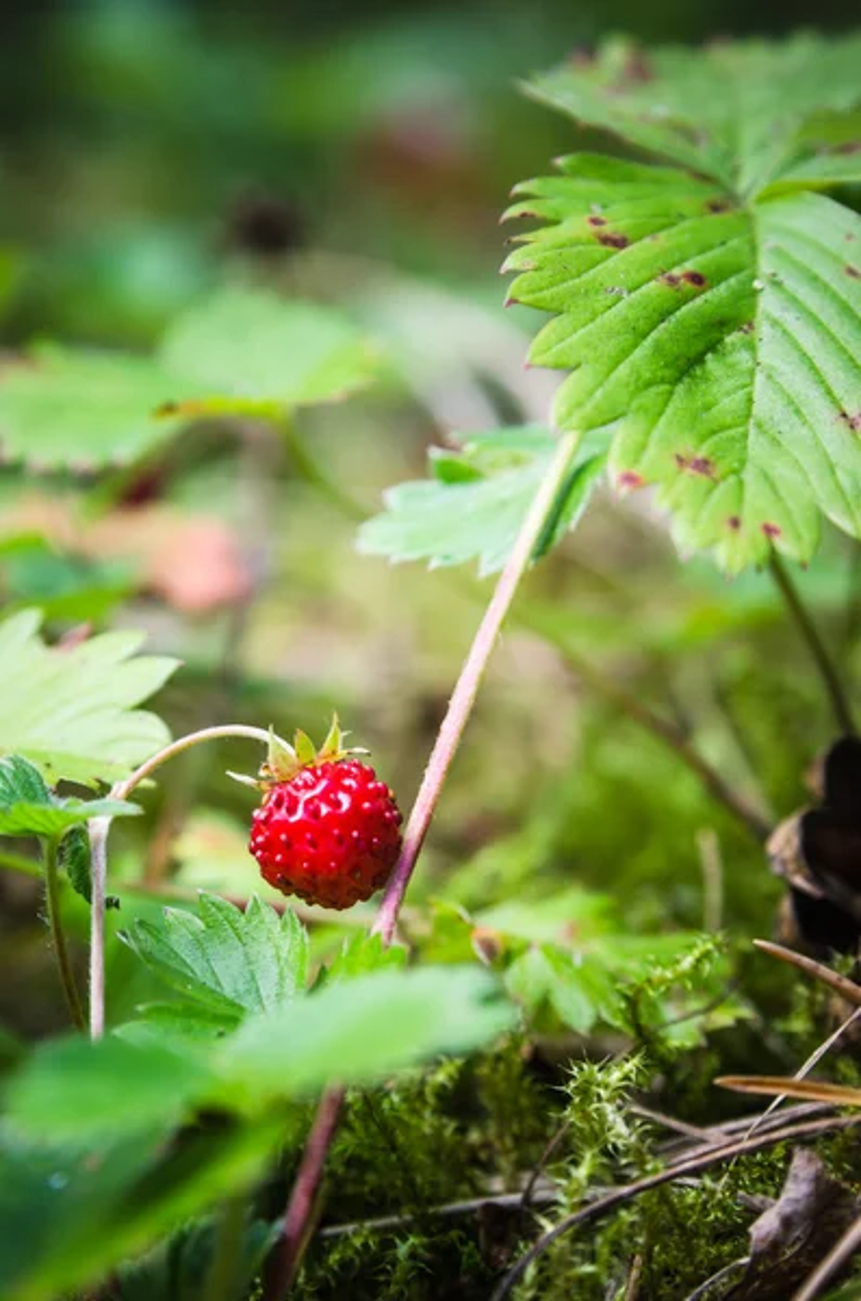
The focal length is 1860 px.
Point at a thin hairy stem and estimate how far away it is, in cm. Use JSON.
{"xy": [417, 838], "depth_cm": 15.4}
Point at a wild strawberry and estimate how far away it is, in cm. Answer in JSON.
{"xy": [324, 822], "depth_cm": 15.1}
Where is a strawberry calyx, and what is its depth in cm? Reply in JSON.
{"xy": [298, 755], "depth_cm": 16.0}
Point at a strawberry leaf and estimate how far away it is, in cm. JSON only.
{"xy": [358, 1033], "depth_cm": 11.8}
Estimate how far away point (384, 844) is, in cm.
15.3
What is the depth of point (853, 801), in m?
0.194
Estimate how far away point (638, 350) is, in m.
0.170
